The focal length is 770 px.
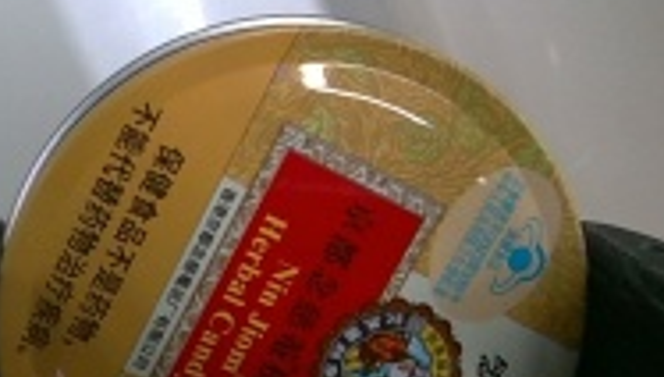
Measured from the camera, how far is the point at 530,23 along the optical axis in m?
0.225

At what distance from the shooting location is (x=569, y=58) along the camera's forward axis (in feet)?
0.733

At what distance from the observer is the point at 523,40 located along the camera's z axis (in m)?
0.227

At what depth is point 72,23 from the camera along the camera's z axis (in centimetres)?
19.2

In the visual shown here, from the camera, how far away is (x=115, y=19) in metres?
0.196

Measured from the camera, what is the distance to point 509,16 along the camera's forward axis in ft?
0.737

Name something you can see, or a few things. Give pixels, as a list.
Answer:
- round gold metal candy tin (289, 311)

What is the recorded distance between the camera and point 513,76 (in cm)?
22.8
